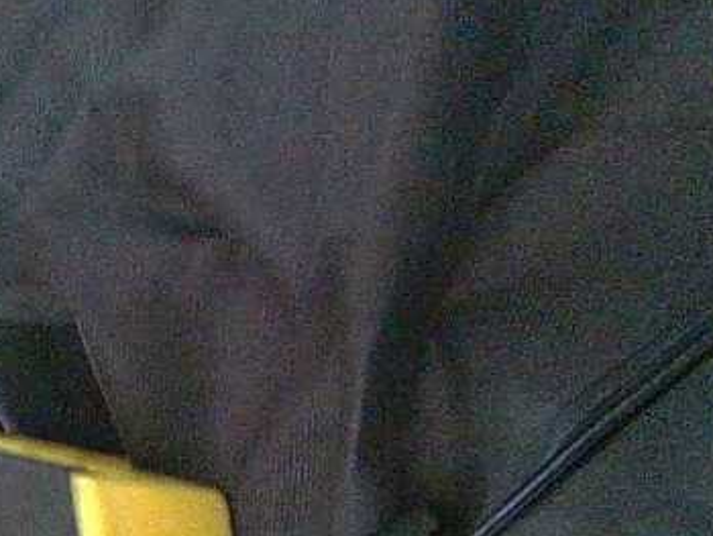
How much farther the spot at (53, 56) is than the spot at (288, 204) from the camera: 4.5 centimeters.
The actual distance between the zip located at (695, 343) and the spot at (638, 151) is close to 3.2 centimeters.
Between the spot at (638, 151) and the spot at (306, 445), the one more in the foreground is the spot at (638, 151).
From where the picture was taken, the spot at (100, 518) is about 14.3 centimeters away.
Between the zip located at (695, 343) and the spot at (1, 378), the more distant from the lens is the spot at (1, 378).
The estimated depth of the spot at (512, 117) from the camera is 14.5 centimeters.
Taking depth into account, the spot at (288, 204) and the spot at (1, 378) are 11.0 centimeters apart.
